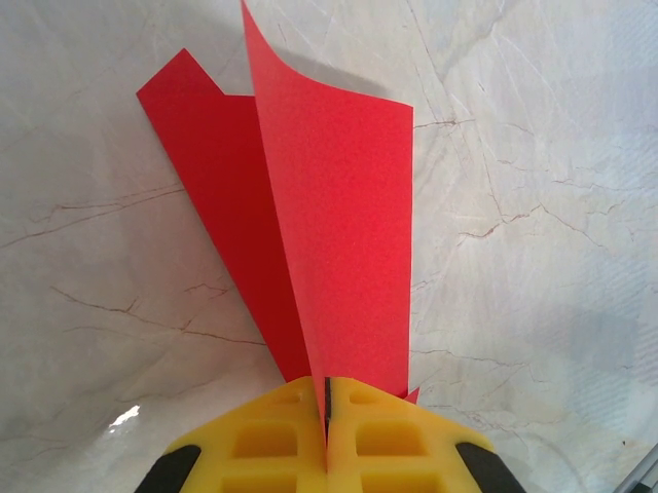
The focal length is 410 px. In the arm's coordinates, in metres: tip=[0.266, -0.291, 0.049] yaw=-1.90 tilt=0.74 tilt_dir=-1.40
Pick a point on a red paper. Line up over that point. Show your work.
Red paper: at (340, 235)
Spot straight below the gripper: (258, 358)
Offset right in the picture ~ 0.025 m
Offset up in the picture ~ 0.035 m
Picture right, in the arm's axes = (cos(yaw), sin(yaw)) = (cos(-1.90), sin(-1.90)) = (-0.323, -0.946)
Picture up, in the arm's axes = (-sin(yaw), cos(yaw)) = (0.946, -0.323)
Move = offset right * picture right + offset up * picture up = 0.025 * (-0.323, -0.946) + 0.035 * (0.946, -0.323) = (0.025, -0.035) m
Target = tip + move = (0.266, -0.291) + (0.025, -0.035) = (0.291, -0.326) m
Distance to move = sqrt(0.025**2 + (-0.035)**2) = 0.043 m
Lined up before moving (within 0.02 m)? 0.043 >= 0.02, so no
